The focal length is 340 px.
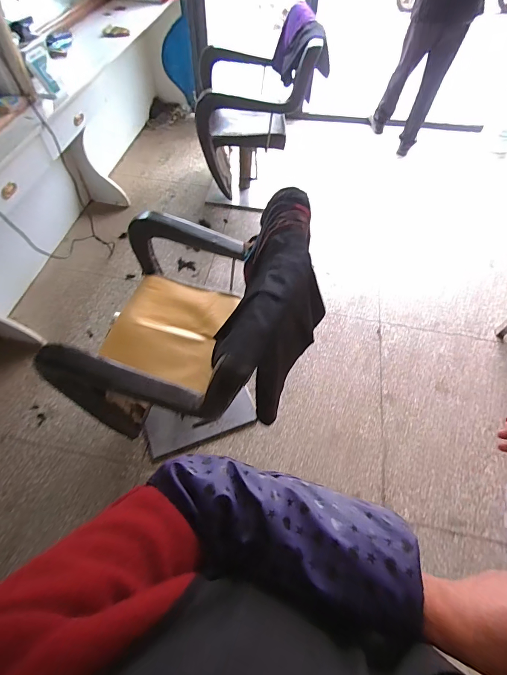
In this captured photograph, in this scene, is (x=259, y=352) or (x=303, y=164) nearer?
(x=259, y=352)

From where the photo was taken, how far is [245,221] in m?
2.035

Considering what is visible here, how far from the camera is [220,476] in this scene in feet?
0.963

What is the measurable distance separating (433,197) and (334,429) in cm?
182.7

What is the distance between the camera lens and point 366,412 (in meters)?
1.457

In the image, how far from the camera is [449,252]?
195.9 centimetres

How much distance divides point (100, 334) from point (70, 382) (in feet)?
2.304

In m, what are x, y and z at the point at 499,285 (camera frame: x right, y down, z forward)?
(1.349, -0.285, 1.855)

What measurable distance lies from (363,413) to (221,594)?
132.7 cm

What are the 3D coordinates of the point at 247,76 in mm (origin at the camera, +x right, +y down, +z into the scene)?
(-35, -1548, 1969)

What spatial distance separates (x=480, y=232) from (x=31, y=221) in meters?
2.417

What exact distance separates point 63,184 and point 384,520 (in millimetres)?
1763

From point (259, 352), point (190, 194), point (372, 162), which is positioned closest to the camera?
point (259, 352)

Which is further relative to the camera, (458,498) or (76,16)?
(76,16)

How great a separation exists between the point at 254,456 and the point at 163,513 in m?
1.137

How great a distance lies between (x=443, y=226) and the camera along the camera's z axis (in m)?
2.073

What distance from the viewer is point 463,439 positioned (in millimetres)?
1408

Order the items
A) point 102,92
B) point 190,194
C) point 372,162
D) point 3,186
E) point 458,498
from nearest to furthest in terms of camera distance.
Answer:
point 3,186 < point 458,498 < point 102,92 < point 190,194 < point 372,162

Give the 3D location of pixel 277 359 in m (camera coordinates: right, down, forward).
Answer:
(0.053, 0.048, 0.742)

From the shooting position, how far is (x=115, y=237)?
1.850 m

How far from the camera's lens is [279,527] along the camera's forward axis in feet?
0.892

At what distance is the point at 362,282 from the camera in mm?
1840

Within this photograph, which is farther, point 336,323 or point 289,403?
point 336,323
